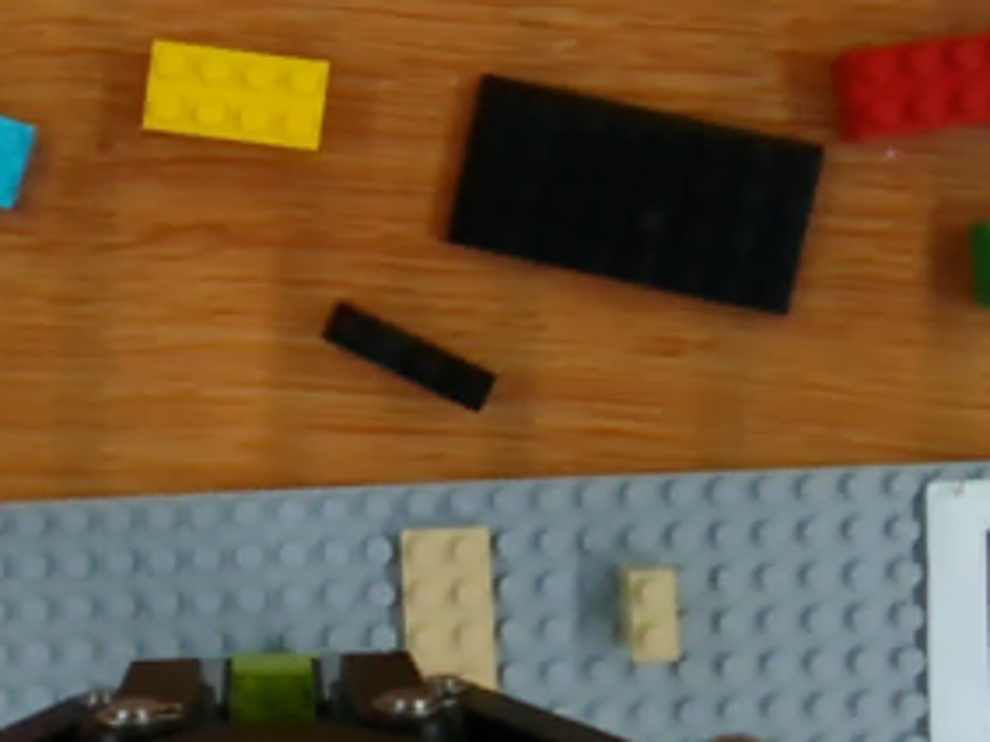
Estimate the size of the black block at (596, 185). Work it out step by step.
Real size ≈ 6.2 cm
Edges: (467, 157), (802, 231)
Apparent size = √((802 - 467)² + (231 - 157)²) = 343 px
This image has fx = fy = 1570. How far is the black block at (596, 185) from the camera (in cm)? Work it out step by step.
Distance = focal length · real size / apparent size = 1570 · 6.2 / 343 = 28.4 cm
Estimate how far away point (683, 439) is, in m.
0.295
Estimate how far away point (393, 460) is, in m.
0.295
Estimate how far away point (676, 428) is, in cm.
29.5
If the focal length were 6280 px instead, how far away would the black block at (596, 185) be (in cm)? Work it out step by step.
Distance = focal length · real size / apparent size = 6280 · 6.2 / 343 = 113.5 cm
